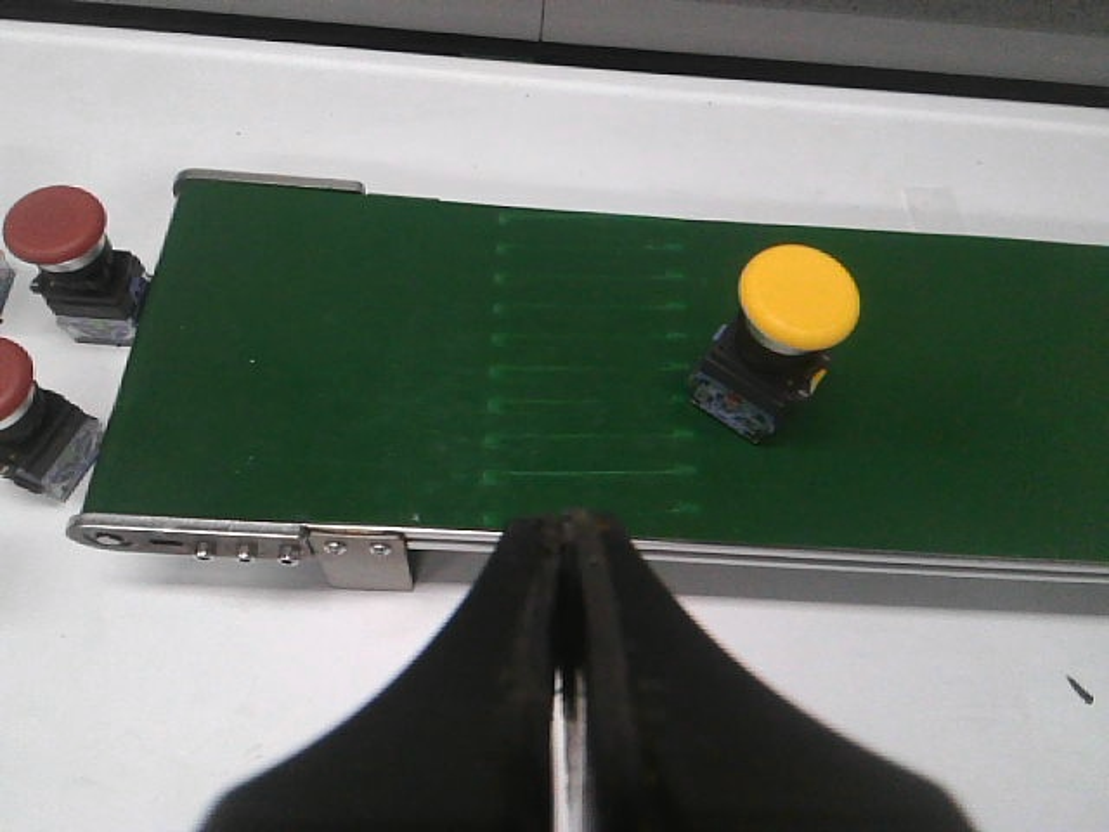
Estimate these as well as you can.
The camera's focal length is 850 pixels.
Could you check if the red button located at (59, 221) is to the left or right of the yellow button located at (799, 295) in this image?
left
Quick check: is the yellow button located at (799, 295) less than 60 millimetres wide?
yes
